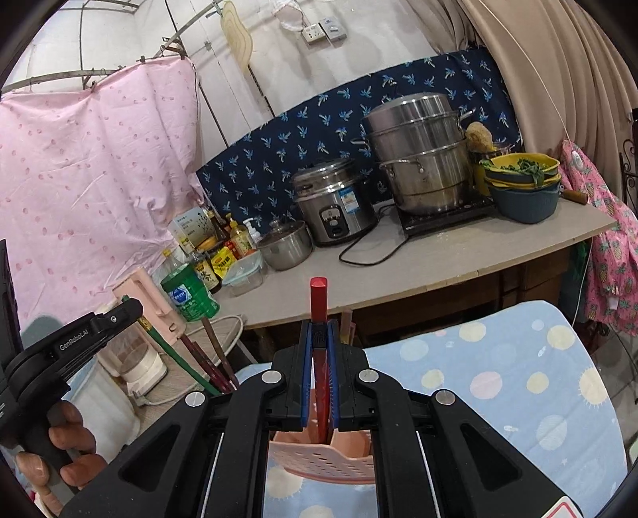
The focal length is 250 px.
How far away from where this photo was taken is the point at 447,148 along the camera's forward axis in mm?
505

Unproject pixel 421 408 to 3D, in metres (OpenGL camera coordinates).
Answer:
(0.033, -0.046, -0.066)

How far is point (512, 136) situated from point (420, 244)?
0.611 meters

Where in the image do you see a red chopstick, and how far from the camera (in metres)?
(318, 303), 0.110 metres

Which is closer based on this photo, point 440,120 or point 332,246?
point 440,120

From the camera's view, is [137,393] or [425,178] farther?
[425,178]

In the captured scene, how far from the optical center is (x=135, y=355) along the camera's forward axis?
0.501 m

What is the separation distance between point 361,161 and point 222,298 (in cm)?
74.5

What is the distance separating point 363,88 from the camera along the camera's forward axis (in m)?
0.750

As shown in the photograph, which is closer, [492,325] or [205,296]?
[492,325]

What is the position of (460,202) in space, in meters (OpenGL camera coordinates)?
(0.385, 0.180, -0.587)

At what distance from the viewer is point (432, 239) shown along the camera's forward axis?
1.959ft

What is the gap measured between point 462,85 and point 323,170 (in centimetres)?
67.2

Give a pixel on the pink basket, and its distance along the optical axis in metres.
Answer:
(323, 458), 0.183 metres

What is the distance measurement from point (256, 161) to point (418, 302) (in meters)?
0.866

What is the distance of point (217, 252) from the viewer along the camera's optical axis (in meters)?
0.925

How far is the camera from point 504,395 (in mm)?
224

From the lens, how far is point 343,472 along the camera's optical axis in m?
0.201

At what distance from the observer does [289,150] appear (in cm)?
93.6
